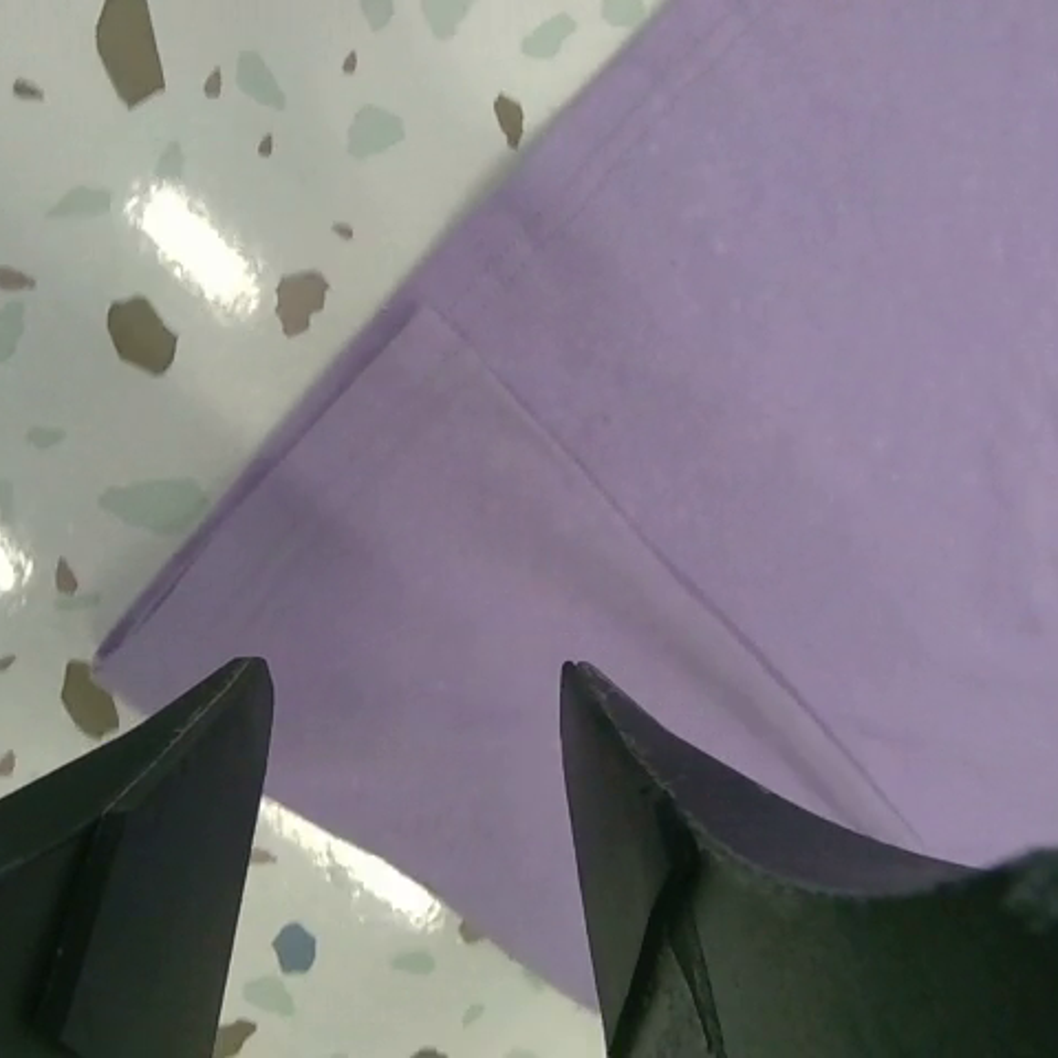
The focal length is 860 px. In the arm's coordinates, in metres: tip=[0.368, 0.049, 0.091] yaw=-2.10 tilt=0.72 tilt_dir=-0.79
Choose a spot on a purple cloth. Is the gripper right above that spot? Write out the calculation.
Purple cloth: pixel (781, 353)
Going straight down, the gripper lands at: (355, 581)
Gap right in the image: about 0.126 m
Gap up in the image: about 0.061 m
Image right, in the arm's axes = (cos(yaw), sin(yaw)) = (cos(-2.10), sin(-2.10)) = (-0.505, -0.863)
Image up, in the arm's axes = (-sin(yaw), cos(yaw)) = (0.863, -0.505)
Move = gap right * image right + gap up * image up = 0.126 * (-0.505, -0.863) + 0.061 * (0.863, -0.505) = (-0.011, -0.140) m
Goal = tip + move = (0.368, 0.049) + (-0.011, -0.140) = (0.357, -0.091) m
Distance to move = sqrt((-0.011)^2 + (-0.140)^2) = 0.140 m
Lined up (within 0.02 m)? 0.140 >= 0.02, so no
